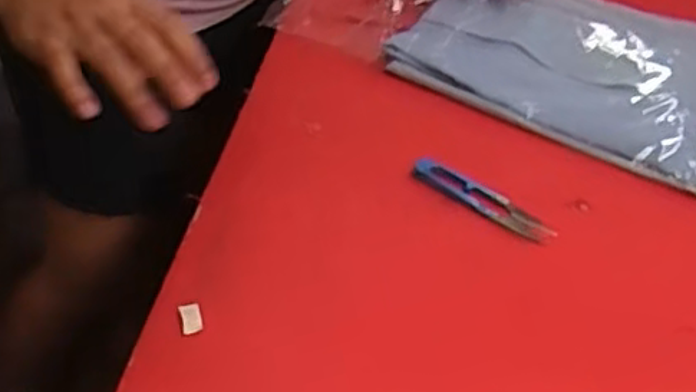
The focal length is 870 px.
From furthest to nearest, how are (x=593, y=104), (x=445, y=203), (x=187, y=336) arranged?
(x=593, y=104) > (x=445, y=203) > (x=187, y=336)

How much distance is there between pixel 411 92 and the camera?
69.8 cm

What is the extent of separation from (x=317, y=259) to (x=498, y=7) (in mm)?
311

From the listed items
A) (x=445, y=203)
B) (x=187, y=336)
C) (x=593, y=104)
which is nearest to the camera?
(x=187, y=336)

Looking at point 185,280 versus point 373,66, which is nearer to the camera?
point 185,280

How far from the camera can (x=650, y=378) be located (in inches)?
21.37

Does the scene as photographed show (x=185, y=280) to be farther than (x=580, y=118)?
No

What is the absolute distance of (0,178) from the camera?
55.54 inches

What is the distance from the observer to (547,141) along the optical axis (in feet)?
2.213

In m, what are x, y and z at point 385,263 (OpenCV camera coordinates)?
(0.024, 0.044, 0.579)

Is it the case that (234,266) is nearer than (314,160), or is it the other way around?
(234,266)

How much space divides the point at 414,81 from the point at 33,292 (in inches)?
20.08

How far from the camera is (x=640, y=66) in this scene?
71.0cm

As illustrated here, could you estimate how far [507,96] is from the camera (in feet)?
2.250

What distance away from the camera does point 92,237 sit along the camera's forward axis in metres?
0.892

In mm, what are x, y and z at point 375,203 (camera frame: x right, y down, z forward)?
(19, 5, 608)

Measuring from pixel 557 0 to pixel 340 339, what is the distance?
39.2 cm

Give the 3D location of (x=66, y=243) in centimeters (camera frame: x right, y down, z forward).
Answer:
(-29.2, 4.9, 89.3)

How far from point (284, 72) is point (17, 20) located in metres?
0.209

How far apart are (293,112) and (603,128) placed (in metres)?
0.234

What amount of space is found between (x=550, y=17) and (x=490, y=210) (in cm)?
22.4

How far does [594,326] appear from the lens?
563mm

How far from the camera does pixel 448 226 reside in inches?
23.91
